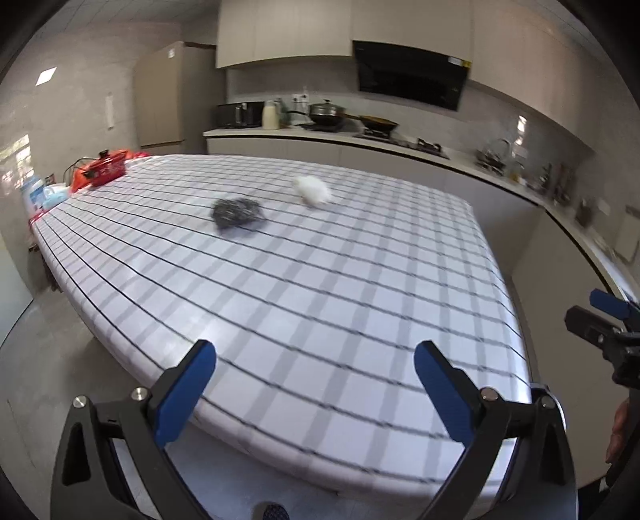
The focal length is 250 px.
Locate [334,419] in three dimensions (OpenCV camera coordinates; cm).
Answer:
(1.6, 10.6, 15.3)

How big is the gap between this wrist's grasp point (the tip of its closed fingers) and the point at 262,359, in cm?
8.2

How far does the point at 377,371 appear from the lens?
0.612 ft

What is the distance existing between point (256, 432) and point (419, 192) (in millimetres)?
596

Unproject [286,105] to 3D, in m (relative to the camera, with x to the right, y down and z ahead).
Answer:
(-0.248, -1.627, 1.960)

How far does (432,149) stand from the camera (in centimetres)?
151.1

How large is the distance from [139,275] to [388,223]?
0.385 m

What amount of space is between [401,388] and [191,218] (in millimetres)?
394

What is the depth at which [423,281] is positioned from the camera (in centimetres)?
27.8

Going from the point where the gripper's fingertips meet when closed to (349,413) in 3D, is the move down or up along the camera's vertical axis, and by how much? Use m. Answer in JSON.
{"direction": "down", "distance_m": 0.069}

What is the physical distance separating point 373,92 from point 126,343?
2.240m

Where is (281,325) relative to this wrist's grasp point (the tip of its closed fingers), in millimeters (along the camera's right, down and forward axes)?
(-28, 13, 91)

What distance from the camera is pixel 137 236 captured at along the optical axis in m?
0.330

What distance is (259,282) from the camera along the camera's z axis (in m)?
0.265

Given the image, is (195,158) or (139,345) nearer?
(139,345)

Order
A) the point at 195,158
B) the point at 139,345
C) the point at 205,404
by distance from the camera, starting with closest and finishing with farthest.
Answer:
the point at 205,404 → the point at 139,345 → the point at 195,158

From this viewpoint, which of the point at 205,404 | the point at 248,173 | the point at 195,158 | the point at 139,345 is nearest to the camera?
the point at 205,404

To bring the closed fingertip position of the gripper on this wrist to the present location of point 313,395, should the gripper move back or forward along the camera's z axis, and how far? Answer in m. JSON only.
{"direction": "forward", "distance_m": 0.039}

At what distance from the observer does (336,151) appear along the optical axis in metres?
1.589

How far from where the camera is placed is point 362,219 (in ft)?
1.294

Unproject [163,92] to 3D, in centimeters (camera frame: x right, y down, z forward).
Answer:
(-135.5, -164.7, 144.9)

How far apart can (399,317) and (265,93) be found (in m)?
2.566

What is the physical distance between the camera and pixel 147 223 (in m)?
0.363

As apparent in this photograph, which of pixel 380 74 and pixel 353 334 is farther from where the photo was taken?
pixel 380 74

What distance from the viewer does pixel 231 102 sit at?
6.863 feet

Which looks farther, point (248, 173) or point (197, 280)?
point (248, 173)

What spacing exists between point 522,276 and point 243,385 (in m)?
2.090
